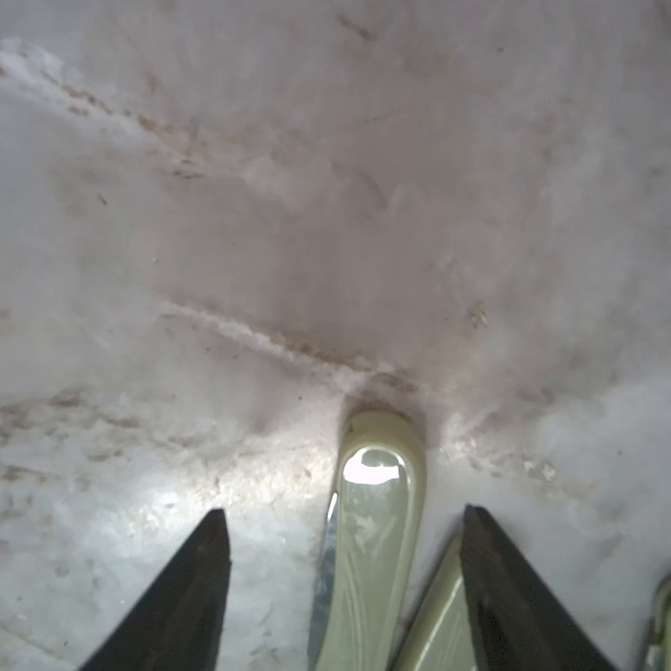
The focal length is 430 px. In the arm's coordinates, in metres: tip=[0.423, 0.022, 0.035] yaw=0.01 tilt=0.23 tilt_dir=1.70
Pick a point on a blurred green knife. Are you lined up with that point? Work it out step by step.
Blurred green knife: pixel (373, 504)
Going straight down, the gripper lands at: (352, 504)
Offset right in the picture ≈ 0.005 m
Offset up in the picture ≈ 0.000 m
Picture right, in the arm's axes = (cos(yaw), sin(yaw)) = (cos(0.01), sin(0.01)) = (1.000, 0.010)
Picture up, in the arm's axes = (-sin(yaw), cos(yaw)) = (-0.010, 1.000)
Move = offset right × picture right + offset up × picture up = 0.005 × (1.000, 0.010) + 0.000 × (-0.010, 1.000) = (0.005, 0.000) m
New position = tip + move = (0.423, 0.022) + (0.005, 0.000) = (0.428, 0.022) m
Length of the move = √(0.005² + 0.000²) = 0.005 m
Lined up (within 0.02 m)? 0.005 < 0.02, so yes
